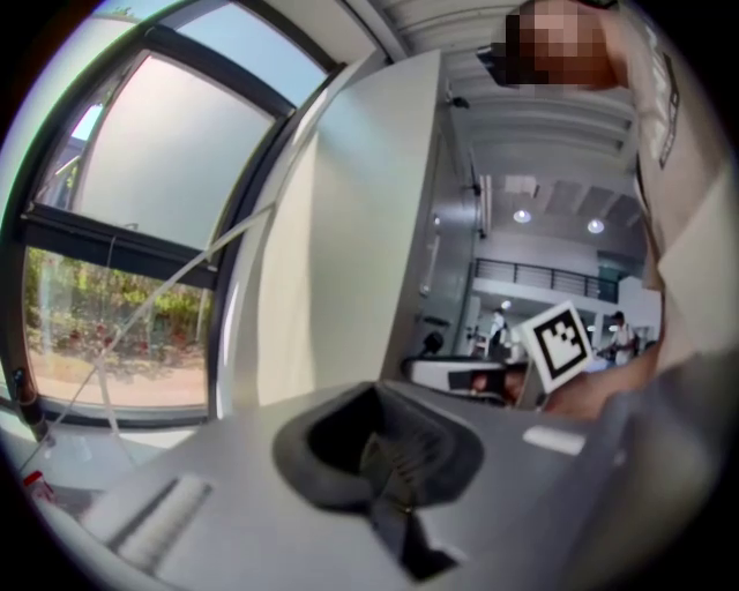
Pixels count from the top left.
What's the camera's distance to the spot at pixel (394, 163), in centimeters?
19.4 centimeters.

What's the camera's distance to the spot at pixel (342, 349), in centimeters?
18.6 centimeters.

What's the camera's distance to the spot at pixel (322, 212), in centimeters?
25.8 centimeters.

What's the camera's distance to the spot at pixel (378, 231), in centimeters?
18.8 centimeters.

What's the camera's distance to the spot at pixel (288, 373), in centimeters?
23.8 centimeters.

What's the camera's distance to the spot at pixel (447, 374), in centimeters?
15.9 centimeters.

